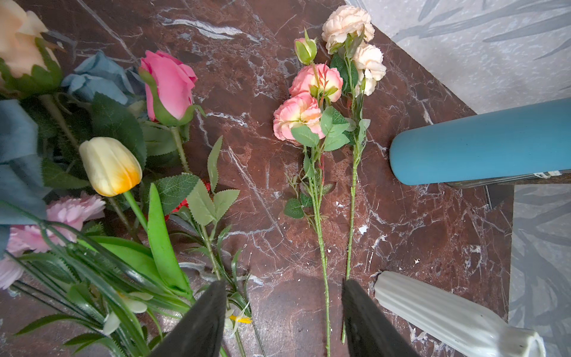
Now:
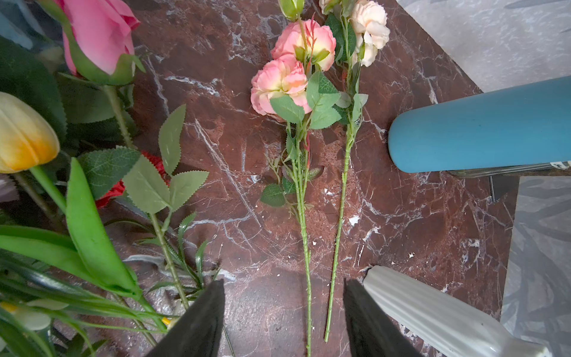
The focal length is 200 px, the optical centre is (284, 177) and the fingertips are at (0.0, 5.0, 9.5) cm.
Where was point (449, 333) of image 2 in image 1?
[454, 325]
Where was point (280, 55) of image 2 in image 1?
[298, 93]
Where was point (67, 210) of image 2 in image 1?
[148, 223]
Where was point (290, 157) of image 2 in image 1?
[307, 175]
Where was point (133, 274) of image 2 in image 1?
[186, 277]
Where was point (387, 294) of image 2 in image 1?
[396, 296]
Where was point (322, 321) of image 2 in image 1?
[338, 323]
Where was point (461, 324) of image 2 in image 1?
[463, 317]
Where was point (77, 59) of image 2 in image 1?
[157, 110]
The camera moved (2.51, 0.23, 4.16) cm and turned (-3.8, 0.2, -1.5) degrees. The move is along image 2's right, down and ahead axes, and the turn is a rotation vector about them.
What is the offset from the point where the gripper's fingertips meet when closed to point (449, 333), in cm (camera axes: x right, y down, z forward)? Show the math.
Match in image 1: (454, 325)
Lens distortion: small
Corrected for the turn = (454, 325) rotated by (3.8, -0.2, 1.5) degrees = (442, 309)
Parallax in y = 309 - 333 = -24 px
Pixels from centre = 309 - 177 = 132 px
Depth = (focal length * move down - pixels from centre * move ahead) / parallax = (200 * 0.23 - 132 * 4.16) / (-24) = (46 - 549.12) / (-24) = -503.12 / (-24) = 21.0 cm
Right of the camera: about 17.5 cm
Down from the camera: about 15.4 cm
From the fingertips = (right, down, depth) - fingertips = (17.5, 15.4, 21.0) - (0.0, 5.0, 9.5) = (17.5, 10.4, 11.5) cm
Between the fingers? no
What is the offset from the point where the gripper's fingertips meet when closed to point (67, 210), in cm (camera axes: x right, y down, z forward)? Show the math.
Match in image 1: (148, 223)
Lens distortion: small
Corrected for the turn = (148, 223) rotated by (3.8, -0.2, 1.5) degrees = (148, 206)
Parallax in x = 148 - 67 = 81 px
Pixels from centre = 148 - 284 = -136 px
Depth = (focal length * move right - pixels from centre * move ahead) / parallax = (200 * 2.51 - (-136) * 4.16) / 81 = (502 - (-565.76)) / 81 = 1067.76 / 81 = 13.2 cm
Right of the camera: about -14.4 cm
Down from the camera: about 2.0 cm
From the fingertips = (right, down, depth) - fingertips = (-14.4, 2.0, 13.2) - (0.0, 5.0, 9.5) = (-14.4, -3.0, 3.7) cm
Between the fingers? no
